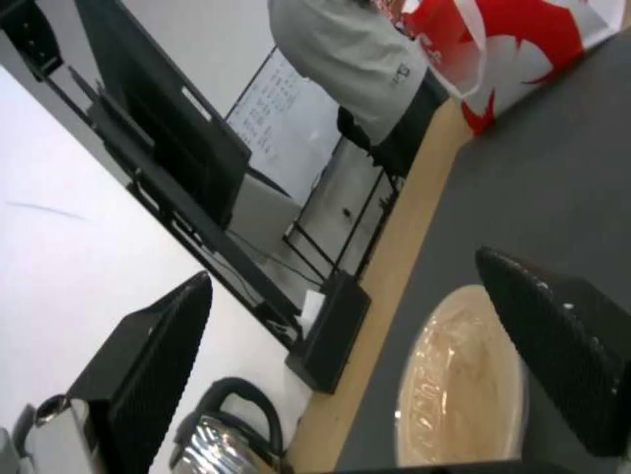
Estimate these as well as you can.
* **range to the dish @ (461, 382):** 36.8 centimeters
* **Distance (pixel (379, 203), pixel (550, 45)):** 291.9 centimeters
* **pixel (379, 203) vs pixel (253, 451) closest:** pixel (253, 451)
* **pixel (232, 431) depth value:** 61.3 centimeters
